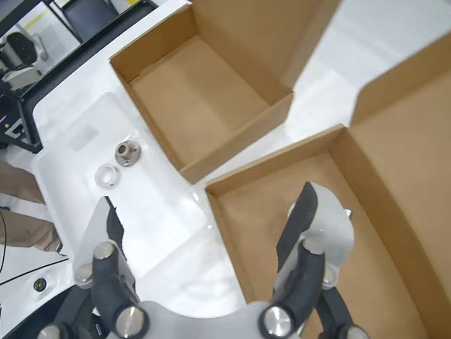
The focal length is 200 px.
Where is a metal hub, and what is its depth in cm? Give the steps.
Pixel: (127, 154)
Opposite edges: (114, 153), (141, 153)
Apparent size = 141 - 114 = 27 px
True size ≈ 5.0 cm
Depth = focal length · true size / apparent size = 200 · 5.0 / 27 = 37.0 cm
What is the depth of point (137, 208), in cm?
36.3
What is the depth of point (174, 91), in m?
0.423
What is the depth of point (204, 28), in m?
0.411
